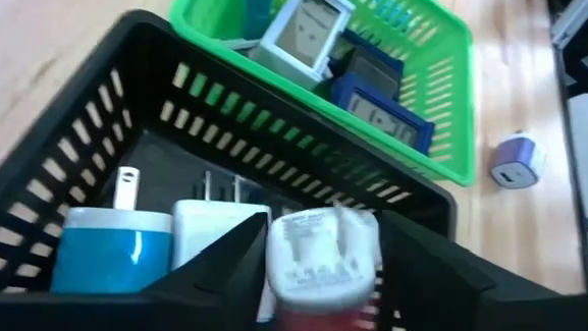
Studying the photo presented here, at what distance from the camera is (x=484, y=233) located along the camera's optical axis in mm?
242

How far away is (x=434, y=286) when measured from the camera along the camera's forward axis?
0.231ft

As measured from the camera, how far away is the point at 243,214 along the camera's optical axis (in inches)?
5.08

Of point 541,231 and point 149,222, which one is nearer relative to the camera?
point 149,222

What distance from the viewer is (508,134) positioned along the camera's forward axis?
0.986 ft

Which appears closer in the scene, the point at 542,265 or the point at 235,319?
the point at 235,319

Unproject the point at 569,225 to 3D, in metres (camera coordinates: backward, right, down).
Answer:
(-0.304, 0.257, 0.056)

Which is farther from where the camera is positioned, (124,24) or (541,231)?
(541,231)

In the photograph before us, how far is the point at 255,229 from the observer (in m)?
0.090

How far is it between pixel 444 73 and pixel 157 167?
0.173 metres

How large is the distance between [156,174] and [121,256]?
0.051 meters

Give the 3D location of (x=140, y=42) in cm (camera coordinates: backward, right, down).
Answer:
(-10.9, -5.1, -4.1)

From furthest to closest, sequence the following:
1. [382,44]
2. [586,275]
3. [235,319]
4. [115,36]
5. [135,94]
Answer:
[586,275], [382,44], [135,94], [115,36], [235,319]

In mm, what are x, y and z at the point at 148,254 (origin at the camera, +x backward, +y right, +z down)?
(-105, -47, 28)

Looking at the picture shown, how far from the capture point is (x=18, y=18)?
13.9cm

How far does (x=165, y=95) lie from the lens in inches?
5.14

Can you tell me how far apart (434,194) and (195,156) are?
11.2 cm

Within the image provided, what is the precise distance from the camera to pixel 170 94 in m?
0.131

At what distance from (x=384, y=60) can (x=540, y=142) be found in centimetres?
22.0

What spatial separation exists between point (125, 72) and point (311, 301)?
94 mm

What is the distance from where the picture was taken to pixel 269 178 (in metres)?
0.165

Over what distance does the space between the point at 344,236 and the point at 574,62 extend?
0.665 meters

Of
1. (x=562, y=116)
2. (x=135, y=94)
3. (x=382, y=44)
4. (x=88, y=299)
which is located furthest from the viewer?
(x=562, y=116)
